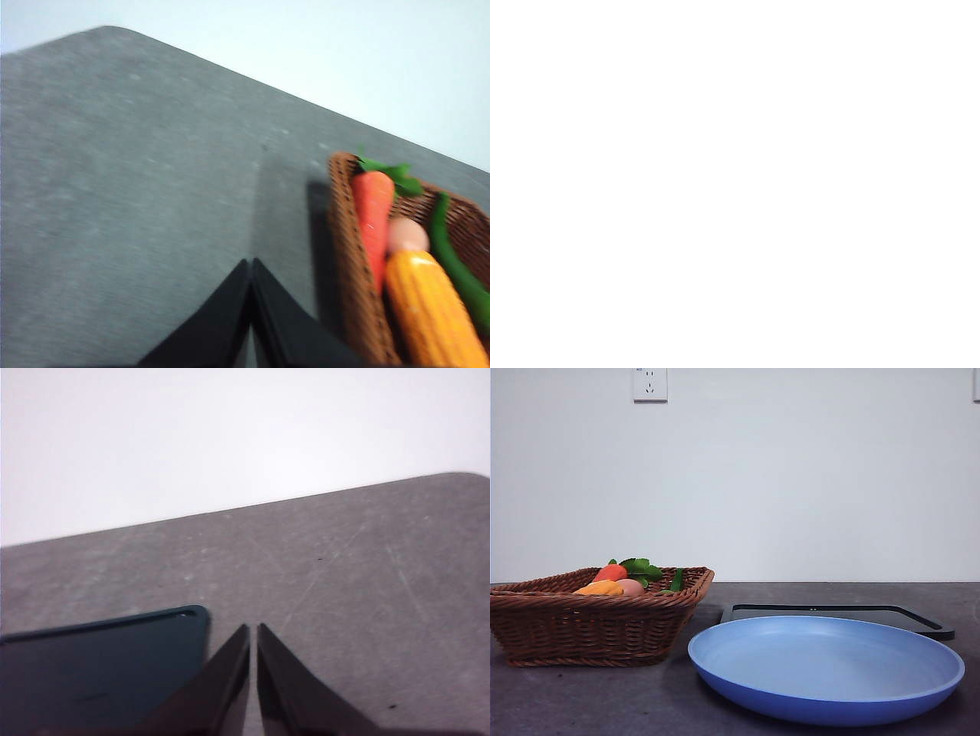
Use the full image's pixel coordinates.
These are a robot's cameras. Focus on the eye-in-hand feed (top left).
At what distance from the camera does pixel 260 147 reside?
482 mm

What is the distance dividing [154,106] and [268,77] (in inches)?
12.97

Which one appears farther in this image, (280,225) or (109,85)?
(109,85)

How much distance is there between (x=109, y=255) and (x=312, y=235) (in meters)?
0.20

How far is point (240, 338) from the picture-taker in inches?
3.90

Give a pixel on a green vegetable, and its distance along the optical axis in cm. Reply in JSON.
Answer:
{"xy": [452, 261], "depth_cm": 34.7}

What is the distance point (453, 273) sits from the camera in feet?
1.10

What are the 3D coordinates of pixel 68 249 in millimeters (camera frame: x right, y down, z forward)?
(-129, 45, 247)

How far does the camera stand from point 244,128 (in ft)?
1.69

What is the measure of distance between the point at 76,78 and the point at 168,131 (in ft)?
0.48

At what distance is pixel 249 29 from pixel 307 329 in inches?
27.09

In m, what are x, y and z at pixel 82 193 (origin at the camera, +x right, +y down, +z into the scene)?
(-0.141, 0.008, 0.293)

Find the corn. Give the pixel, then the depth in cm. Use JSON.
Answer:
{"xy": [435, 314], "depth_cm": 24.6}

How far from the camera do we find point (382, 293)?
291mm

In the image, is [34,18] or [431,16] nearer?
[431,16]

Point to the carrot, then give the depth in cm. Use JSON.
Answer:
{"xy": [373, 216], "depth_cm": 32.9}

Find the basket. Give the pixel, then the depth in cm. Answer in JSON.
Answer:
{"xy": [346, 254], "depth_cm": 26.1}

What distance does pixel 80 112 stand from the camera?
391 millimetres

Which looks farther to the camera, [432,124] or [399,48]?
[432,124]

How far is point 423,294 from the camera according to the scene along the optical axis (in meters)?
0.26

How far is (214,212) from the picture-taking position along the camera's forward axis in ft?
1.10
